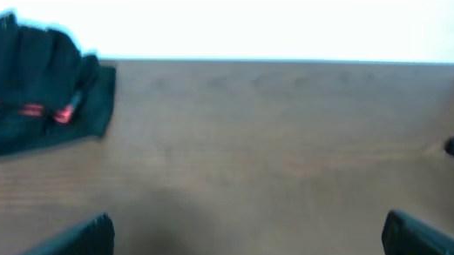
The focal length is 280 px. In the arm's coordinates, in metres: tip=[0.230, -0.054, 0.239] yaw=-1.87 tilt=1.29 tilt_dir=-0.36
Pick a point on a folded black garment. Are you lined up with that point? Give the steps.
Folded black garment: at (22, 82)
Going straight down, the gripper lands: below the image
Error right in the image ~ -0.252 m
Error up in the image ~ 0.253 m
Image right, in the arm's axes = (cos(yaw), sin(yaw)) = (cos(-1.87), sin(-1.87)) = (-0.295, -0.956)
Image up, in the arm's axes = (-sin(yaw), cos(yaw)) = (0.956, -0.295)
Move = error right * image right + error up * image up = -0.252 * (-0.295, -0.956) + 0.253 * (0.956, -0.295) = (0.316, 0.166) m
Target = tip + move = (0.230, -0.054) + (0.316, 0.166) = (0.546, 0.112) m
Distance to move = sqrt(0.316**2 + 0.166**2) = 0.357 m
Lined up (within 0.02 m)? 0.357 >= 0.02, so no
